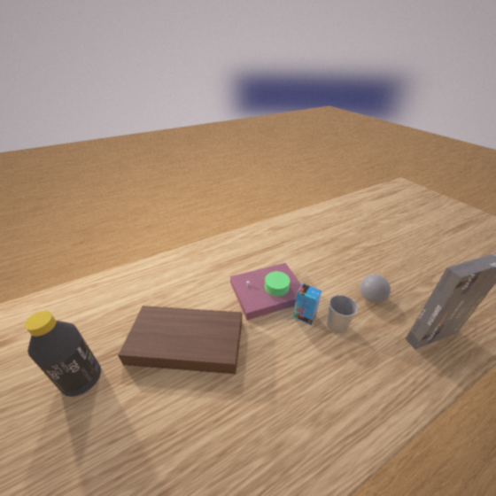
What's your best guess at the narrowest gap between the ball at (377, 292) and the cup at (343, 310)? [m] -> 0.060
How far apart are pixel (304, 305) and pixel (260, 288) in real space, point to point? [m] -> 0.103
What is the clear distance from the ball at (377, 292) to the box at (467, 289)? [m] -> 0.072
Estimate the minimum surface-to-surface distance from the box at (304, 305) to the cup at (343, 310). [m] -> 0.018
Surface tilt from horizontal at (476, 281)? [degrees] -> 90
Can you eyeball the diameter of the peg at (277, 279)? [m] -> 0.049
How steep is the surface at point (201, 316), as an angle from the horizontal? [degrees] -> 0
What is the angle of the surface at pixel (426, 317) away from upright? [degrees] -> 0
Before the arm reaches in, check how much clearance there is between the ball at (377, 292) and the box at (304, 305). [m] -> 0.101
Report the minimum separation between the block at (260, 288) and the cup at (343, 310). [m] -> 0.051
